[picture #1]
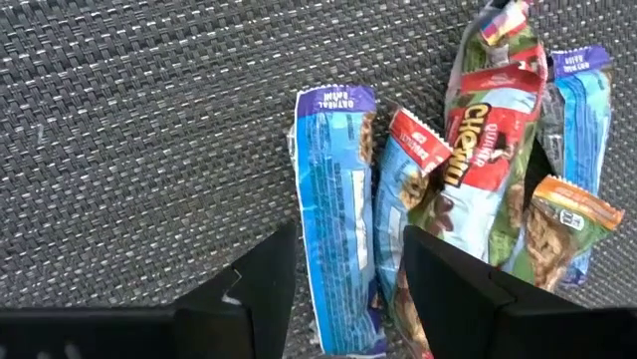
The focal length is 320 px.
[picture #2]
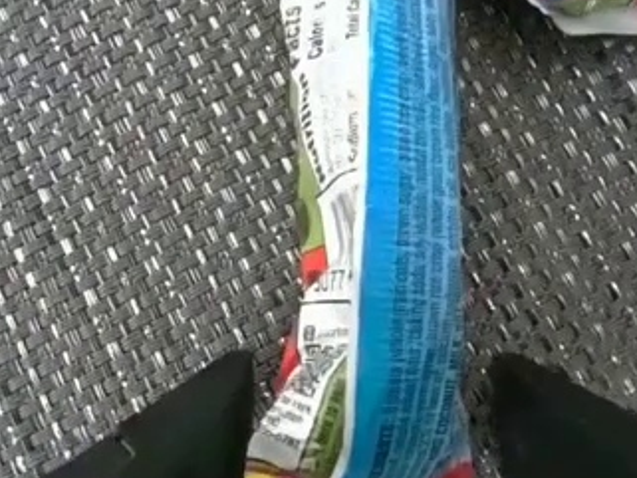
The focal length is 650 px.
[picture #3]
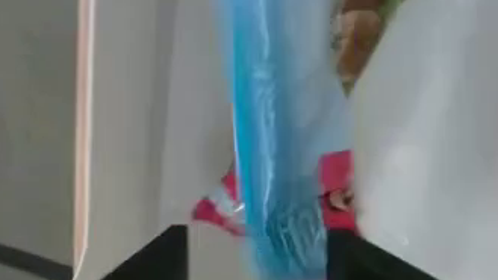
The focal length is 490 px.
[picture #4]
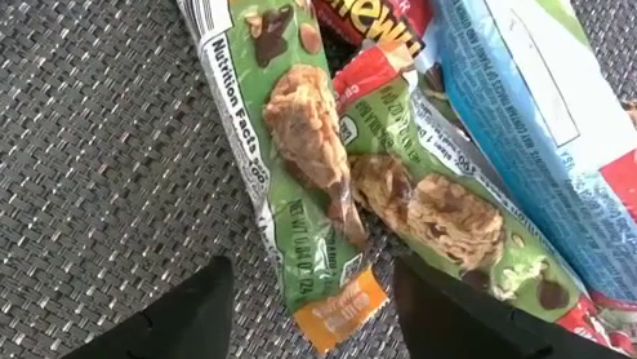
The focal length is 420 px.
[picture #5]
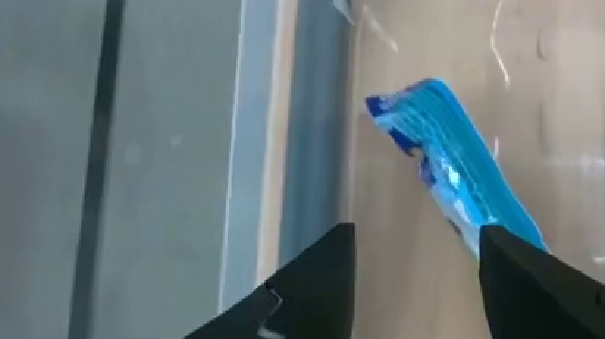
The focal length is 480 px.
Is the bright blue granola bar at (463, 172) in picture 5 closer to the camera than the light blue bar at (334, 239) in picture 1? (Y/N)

N.

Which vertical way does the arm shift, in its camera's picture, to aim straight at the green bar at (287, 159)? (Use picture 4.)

Up.

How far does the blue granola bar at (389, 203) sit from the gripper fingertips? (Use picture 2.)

Around 36 millimeters.

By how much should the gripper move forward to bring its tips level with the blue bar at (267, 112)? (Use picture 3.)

Around 39 millimeters.

